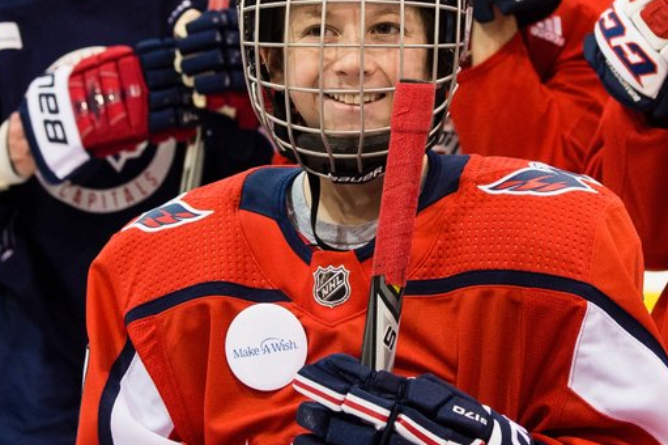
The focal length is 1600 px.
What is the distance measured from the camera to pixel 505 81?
7.16ft

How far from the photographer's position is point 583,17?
2322mm

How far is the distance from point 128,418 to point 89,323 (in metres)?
0.11

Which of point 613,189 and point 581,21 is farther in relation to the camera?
point 581,21

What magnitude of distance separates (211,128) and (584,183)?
1.15 metres

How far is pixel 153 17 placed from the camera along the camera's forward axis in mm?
2550

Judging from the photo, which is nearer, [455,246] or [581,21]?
[455,246]

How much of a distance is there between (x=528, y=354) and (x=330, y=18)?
0.34m

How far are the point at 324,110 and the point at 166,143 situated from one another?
1144 mm

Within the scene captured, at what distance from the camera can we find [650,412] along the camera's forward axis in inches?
53.3

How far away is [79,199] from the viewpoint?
97.8 inches

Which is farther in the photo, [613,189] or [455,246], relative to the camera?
[613,189]

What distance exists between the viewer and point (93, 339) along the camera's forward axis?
1471mm

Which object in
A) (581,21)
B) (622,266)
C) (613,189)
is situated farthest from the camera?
(581,21)

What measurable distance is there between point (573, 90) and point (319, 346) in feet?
3.28

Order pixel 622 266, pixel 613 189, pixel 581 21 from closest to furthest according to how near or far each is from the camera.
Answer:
1. pixel 622 266
2. pixel 613 189
3. pixel 581 21

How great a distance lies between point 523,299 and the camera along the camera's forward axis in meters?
1.35

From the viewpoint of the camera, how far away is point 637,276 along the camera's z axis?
1.42m

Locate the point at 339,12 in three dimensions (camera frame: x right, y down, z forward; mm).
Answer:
(5, -183, 1390)

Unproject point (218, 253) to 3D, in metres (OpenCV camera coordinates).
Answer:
(-0.10, 0.03, 1.42)

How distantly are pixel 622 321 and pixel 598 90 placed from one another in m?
0.95

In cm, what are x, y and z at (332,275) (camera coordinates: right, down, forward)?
(0, 5, 138)

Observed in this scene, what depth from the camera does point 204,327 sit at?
1.41 metres
